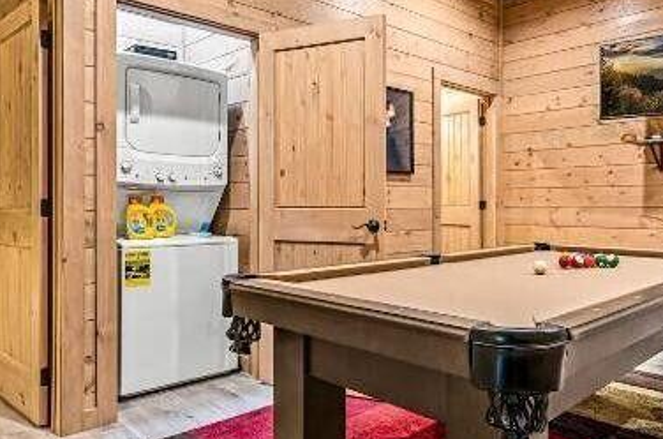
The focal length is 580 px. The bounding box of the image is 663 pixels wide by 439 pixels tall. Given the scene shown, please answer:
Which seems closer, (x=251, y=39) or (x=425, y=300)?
(x=425, y=300)

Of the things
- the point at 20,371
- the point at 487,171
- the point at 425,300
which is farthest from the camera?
the point at 487,171

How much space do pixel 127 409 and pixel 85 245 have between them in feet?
2.87

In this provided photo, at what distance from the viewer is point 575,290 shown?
181 centimetres

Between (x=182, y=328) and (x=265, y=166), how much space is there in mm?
1023

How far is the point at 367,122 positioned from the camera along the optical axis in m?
3.14

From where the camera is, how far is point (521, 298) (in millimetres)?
1658

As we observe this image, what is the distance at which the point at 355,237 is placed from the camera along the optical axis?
3159 mm

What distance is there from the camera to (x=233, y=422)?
2825 millimetres

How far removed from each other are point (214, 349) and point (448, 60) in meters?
2.81

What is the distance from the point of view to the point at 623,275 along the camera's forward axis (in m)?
2.12

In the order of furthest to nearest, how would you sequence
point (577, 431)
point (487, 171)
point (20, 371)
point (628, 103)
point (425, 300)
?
point (487, 171) > point (628, 103) > point (20, 371) > point (577, 431) > point (425, 300)

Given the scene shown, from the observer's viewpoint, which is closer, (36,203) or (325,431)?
(325,431)

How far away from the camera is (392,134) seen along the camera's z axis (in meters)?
4.29

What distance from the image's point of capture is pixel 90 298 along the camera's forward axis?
2.89 metres

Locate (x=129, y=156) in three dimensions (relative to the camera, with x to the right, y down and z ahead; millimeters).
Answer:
(-1111, -358, 3378)

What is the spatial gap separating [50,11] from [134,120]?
0.74m

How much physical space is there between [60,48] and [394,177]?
233 centimetres

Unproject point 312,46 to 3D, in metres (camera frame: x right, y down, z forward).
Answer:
(-0.10, -0.98, 3.30)

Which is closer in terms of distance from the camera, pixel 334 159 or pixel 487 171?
pixel 334 159

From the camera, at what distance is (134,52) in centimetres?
355

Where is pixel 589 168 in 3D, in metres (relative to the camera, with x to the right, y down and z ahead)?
(2.06, -0.41, 4.42)

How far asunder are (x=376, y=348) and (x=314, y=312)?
9.4 inches
